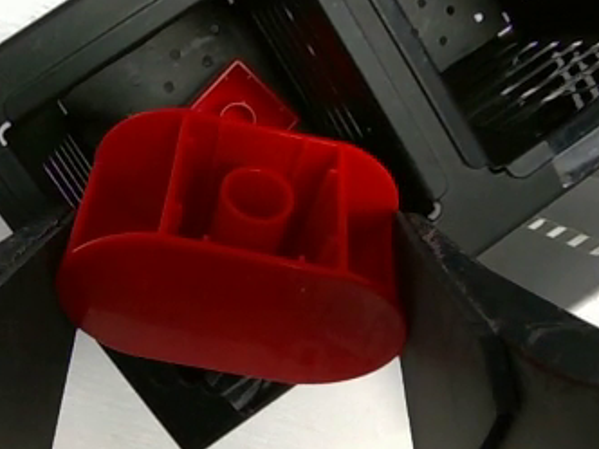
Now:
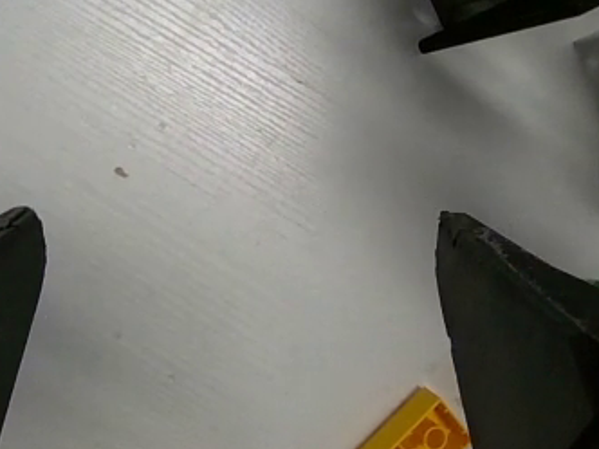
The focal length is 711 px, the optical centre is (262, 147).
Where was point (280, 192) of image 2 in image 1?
out of view
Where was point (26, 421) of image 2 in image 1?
out of view
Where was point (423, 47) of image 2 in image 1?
hidden
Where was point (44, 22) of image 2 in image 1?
out of view
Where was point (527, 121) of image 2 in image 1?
hidden
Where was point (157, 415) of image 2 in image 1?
out of view
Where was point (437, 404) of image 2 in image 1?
out of view
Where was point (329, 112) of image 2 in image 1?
hidden
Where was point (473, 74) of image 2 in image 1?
hidden
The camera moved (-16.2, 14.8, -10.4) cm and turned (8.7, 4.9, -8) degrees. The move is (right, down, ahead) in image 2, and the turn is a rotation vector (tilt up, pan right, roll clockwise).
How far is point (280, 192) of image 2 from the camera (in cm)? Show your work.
Same point in image 1: out of view, so can't triangulate
Depth by eye: about 36.5 cm
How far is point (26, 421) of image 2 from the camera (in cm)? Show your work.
Same point in image 1: out of view, so can't triangulate
Depth by eye: about 33.5 cm
